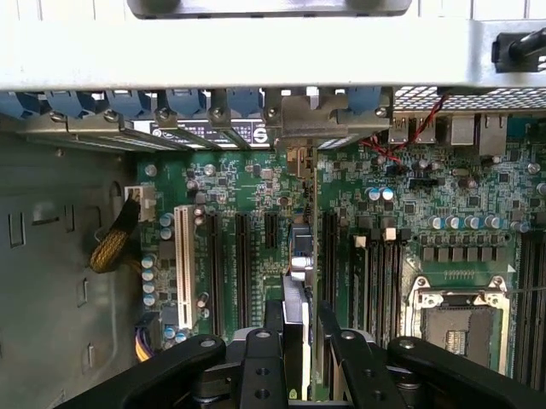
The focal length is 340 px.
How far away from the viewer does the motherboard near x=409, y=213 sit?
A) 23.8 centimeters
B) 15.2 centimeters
A

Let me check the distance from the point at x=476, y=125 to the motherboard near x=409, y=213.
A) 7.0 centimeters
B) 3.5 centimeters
A

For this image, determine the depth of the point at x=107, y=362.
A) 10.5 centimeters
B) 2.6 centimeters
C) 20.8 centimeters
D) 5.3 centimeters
C

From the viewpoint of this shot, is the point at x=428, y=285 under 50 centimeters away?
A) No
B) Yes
B

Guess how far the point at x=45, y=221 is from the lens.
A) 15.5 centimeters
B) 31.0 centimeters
A

